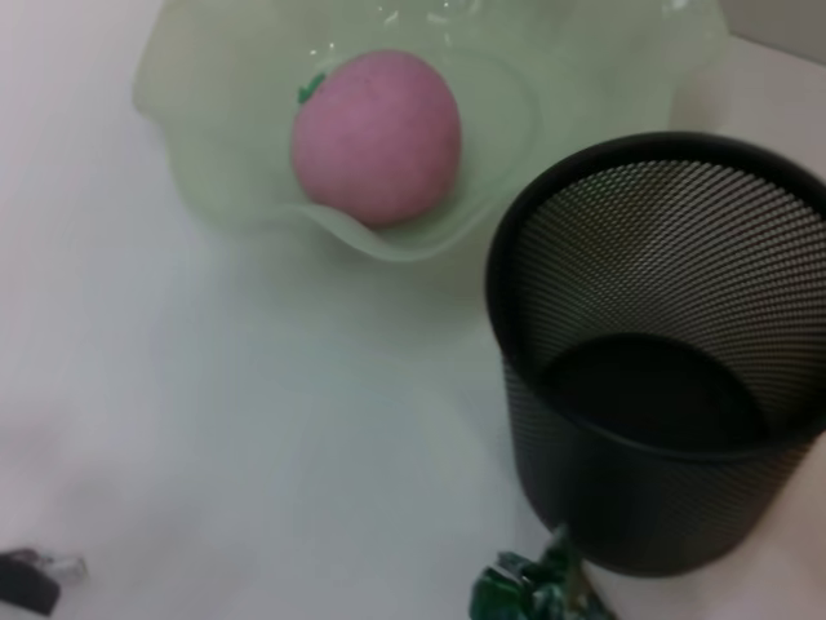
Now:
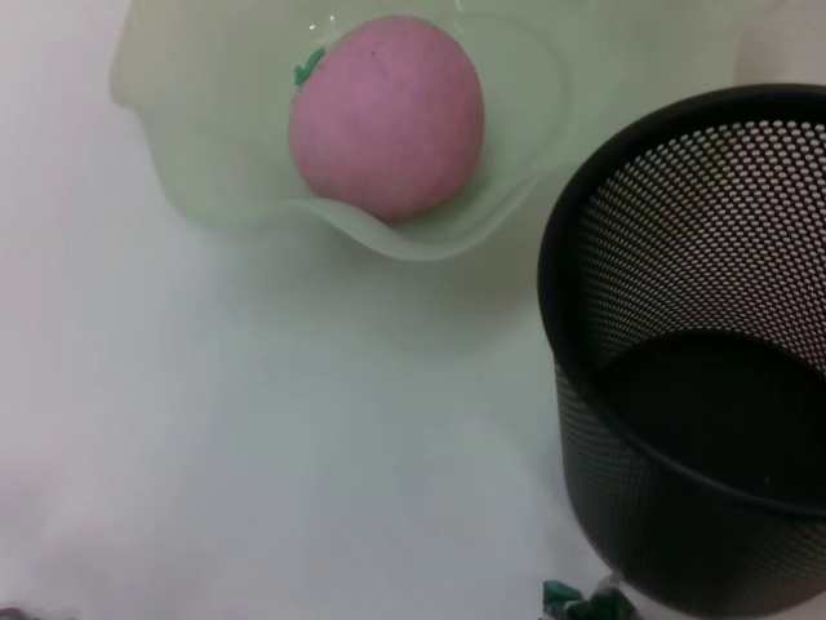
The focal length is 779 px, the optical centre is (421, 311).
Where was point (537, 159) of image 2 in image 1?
[508, 180]
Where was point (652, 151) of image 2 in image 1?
[584, 180]
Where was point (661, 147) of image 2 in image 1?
[591, 177]
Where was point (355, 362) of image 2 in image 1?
[338, 349]
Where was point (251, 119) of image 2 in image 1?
[256, 131]
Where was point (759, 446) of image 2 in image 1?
[678, 433]
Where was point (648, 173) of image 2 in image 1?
[582, 198]
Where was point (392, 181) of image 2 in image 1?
[378, 192]
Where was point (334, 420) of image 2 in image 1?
[317, 399]
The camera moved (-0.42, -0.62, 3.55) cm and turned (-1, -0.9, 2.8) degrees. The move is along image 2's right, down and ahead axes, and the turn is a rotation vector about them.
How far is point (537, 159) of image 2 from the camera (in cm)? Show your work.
In image 1: (508, 180)
Lens distortion: small
Without the rotation = (508, 180) rotated by (1, 0.9, -2.8) degrees = (514, 161)
Disparity in x = 514 − 537 = -23 px
Pixels from centre = 514 − 421 = 93 px
Depth = (focal length × move right − pixels from centre × move ahead) / disparity = (779 × (-0.42) − 93 × 3.55) / (-23) = (-327.18 − 330.15) / (-23) = -657.33 / (-23) = 28.6 cm
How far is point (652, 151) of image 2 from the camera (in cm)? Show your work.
In image 1: (584, 180)
Lens distortion: small
Without the rotation = (584, 180) rotated by (1, 0.9, -2.8) degrees = (590, 157)
Disparity in x = 590 − 652 = -62 px
Pixels from centre = 590 − 421 = 169 px
Depth = (focal length × move right − pixels from centre × move ahead) / disparity = (779 × (-0.42) − 169 × 3.55) / (-62) = (-327.18 − 599.95) / (-62) = -927.13 / (-62) = 15.0 cm
